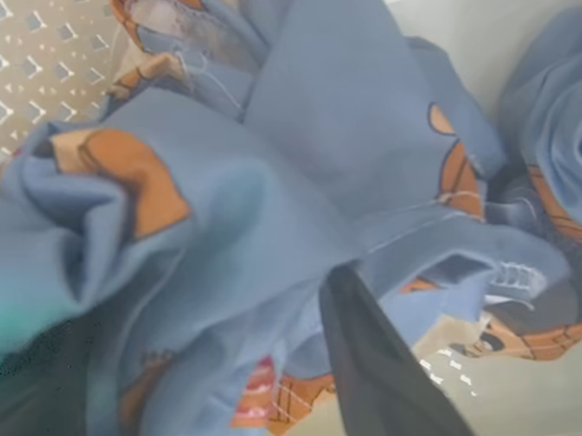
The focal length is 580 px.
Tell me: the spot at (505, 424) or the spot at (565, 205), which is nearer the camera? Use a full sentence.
In the depth comparison of the spot at (505, 424) and the spot at (565, 205), the closer one is the spot at (565, 205).
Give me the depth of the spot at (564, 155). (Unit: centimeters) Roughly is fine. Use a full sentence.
Looking through the camera, the spot at (564, 155) is about 15 cm away.
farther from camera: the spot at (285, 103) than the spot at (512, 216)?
no
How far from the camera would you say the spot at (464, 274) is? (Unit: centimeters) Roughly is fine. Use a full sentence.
The camera sees the spot at (464, 274) at a depth of 14 cm.
